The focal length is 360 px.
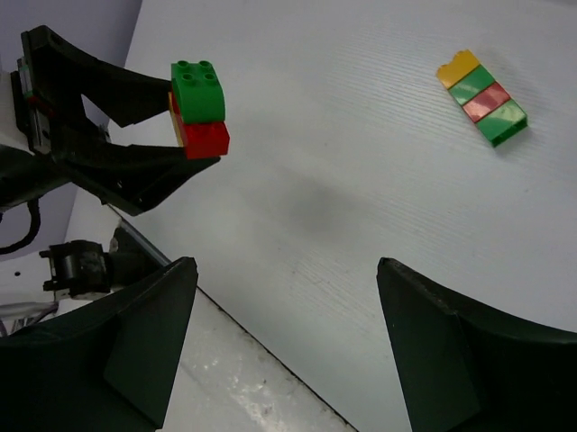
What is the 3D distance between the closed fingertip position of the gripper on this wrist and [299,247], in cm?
27.8

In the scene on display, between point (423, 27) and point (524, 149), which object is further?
point (423, 27)

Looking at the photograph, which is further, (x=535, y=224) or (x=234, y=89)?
(x=234, y=89)

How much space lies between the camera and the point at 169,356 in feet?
0.39

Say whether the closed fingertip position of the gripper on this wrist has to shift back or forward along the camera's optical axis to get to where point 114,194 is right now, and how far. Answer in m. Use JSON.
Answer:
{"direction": "forward", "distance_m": 0.105}

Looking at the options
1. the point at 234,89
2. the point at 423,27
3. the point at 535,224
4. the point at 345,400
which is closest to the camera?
the point at 535,224

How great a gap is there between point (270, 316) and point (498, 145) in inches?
12.23

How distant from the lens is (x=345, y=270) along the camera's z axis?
0.39 metres

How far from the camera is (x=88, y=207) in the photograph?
0.74 m

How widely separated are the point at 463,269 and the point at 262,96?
32.1cm

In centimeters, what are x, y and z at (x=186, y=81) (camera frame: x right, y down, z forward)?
(-7.1, -9.5, 25.2)

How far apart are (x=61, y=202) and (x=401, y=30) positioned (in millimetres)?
739

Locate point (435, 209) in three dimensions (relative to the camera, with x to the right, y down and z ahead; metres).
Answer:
(0.142, -0.005, 0.337)

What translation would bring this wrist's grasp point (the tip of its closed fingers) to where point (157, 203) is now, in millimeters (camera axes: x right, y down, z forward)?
(-108, -30, 150)

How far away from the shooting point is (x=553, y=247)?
282 millimetres

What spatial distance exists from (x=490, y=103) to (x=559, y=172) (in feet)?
0.26

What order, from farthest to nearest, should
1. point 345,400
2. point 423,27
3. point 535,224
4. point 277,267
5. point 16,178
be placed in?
1. point 277,267
2. point 345,400
3. point 423,27
4. point 535,224
5. point 16,178

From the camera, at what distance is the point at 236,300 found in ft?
1.58

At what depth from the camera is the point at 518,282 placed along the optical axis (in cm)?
29.4

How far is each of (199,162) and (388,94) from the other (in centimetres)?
21.4

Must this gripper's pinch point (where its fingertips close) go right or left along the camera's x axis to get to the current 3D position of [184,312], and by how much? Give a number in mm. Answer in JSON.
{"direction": "left", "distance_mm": 38}

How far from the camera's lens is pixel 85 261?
50.3 cm

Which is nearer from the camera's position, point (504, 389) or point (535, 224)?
point (504, 389)

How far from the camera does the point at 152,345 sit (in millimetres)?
104

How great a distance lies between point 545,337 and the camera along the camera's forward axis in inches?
2.45

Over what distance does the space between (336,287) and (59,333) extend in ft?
1.13

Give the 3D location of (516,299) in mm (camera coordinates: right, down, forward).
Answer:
(194, 71, 295)
